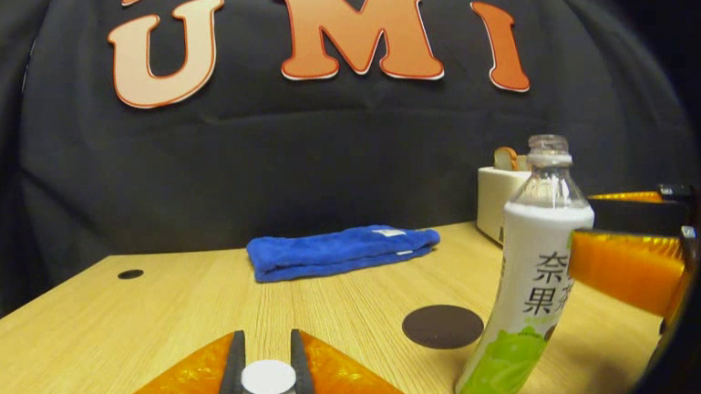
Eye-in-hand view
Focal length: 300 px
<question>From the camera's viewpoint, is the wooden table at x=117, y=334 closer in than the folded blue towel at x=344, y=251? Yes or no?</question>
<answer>yes</answer>
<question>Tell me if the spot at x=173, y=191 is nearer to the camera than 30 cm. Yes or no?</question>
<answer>no</answer>
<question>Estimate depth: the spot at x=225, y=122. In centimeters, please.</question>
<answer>It's roughly 58.3 cm from the lens.</answer>
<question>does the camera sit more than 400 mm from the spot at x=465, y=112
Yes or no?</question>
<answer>yes</answer>
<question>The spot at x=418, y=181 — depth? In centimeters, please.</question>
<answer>Roughly 69.0 cm.</answer>
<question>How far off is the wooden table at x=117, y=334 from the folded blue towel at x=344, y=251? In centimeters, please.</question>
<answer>Best guess: 42.8 cm.</answer>
